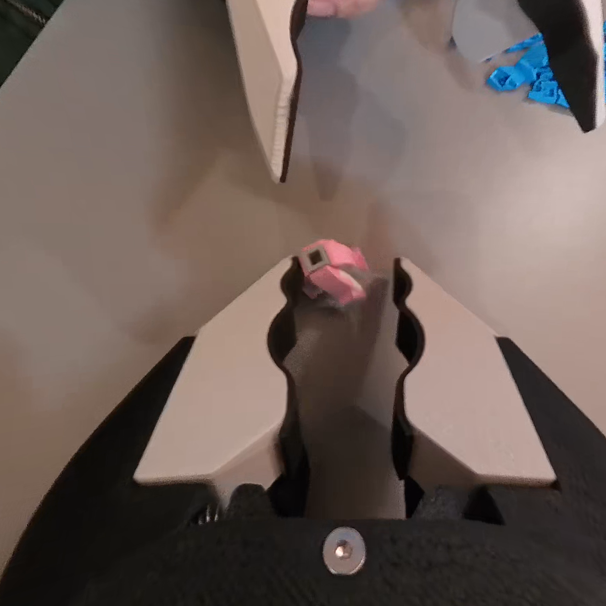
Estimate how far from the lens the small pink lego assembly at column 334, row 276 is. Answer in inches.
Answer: Approx. 5 in.
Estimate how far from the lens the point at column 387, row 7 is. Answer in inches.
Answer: Approx. 8 in.
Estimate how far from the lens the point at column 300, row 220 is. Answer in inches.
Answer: Approx. 6 in.
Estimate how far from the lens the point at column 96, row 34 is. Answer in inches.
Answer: Approx. 7 in.
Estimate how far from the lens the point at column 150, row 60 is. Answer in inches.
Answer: Approx. 7 in.
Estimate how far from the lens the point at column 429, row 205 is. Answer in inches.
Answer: Approx. 7 in.
